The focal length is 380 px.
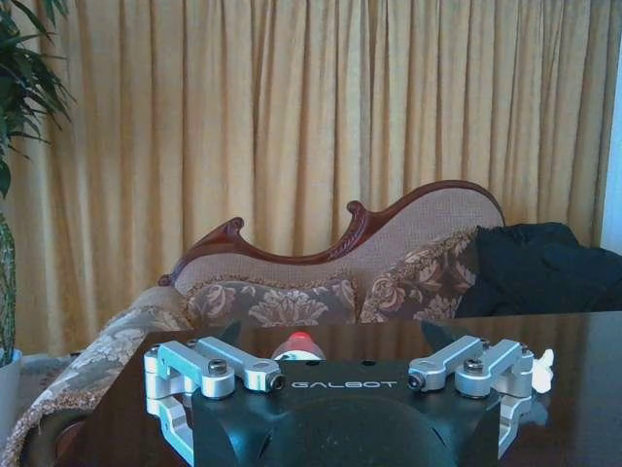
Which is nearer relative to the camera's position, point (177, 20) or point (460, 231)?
point (460, 231)

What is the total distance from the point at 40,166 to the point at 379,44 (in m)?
2.027

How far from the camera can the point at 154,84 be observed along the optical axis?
2.087 m

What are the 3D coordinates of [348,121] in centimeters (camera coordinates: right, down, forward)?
(21.2, -69.2, 227.1)

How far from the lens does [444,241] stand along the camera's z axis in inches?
65.26

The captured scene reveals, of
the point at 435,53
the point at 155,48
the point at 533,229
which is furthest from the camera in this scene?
the point at 435,53

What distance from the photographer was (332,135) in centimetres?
226.7

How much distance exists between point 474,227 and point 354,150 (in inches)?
35.30

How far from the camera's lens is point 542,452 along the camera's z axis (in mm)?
329

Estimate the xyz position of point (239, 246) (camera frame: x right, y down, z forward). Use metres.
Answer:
(-0.332, 0.039, 1.741)

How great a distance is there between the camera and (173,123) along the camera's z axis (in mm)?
2129

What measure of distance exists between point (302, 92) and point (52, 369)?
2125mm

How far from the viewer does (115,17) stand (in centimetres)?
201.0

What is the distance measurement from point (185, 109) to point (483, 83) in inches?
72.44

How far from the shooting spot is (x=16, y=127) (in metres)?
1.537

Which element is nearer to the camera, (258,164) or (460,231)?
(460,231)

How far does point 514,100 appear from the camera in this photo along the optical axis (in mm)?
2492

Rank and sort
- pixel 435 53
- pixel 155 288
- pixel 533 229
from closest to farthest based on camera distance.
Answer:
pixel 533 229 → pixel 155 288 → pixel 435 53

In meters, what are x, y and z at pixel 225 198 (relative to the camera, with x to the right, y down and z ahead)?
(-0.508, -0.229, 2.248)

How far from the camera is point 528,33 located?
8.033 feet

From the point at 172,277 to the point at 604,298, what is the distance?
62.63 inches

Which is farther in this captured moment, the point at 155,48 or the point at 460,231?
the point at 155,48

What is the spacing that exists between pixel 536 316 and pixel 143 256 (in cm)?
205.7
